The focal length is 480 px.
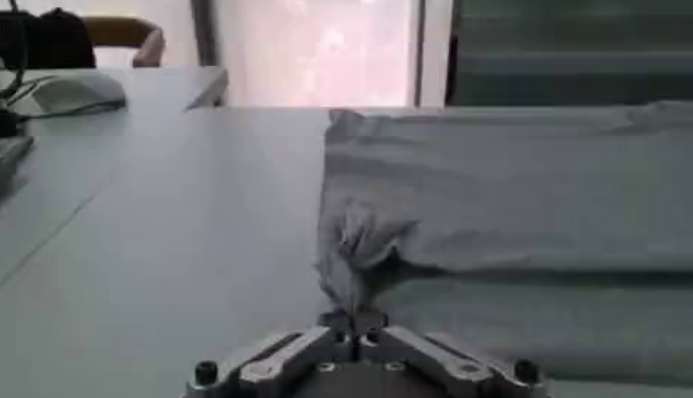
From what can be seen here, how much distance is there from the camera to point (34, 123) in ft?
1.603

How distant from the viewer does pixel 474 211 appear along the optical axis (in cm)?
31.1

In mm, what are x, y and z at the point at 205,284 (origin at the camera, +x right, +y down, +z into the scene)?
(-76, 46, 254)

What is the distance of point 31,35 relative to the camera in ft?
4.331

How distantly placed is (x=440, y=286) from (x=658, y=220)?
0.501 ft

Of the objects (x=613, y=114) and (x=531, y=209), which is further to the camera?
(x=613, y=114)

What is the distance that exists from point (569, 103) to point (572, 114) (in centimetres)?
101.6

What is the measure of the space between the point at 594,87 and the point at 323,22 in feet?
2.670

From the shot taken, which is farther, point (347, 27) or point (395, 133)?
point (347, 27)

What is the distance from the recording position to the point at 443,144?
410mm

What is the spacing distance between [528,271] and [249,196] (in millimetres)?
190

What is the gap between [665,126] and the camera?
0.436m

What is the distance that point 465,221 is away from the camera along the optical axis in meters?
0.298

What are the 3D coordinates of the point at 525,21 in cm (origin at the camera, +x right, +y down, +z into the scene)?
(46.6, -46.4, 128.1)

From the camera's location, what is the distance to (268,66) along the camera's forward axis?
5.300ft

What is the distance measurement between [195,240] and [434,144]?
216 millimetres

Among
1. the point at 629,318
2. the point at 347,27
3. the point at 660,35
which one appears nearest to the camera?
the point at 629,318

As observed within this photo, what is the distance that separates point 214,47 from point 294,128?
1272 mm

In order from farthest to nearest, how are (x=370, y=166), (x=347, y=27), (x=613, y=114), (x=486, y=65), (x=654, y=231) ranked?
(x=347, y=27) > (x=486, y=65) > (x=613, y=114) > (x=370, y=166) > (x=654, y=231)

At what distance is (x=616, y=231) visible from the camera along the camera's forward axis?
0.931ft

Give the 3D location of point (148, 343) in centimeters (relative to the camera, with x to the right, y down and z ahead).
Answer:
(-9.1, 6.6, 21.5)

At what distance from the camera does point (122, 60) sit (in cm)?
161.7

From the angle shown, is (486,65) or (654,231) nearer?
(654,231)
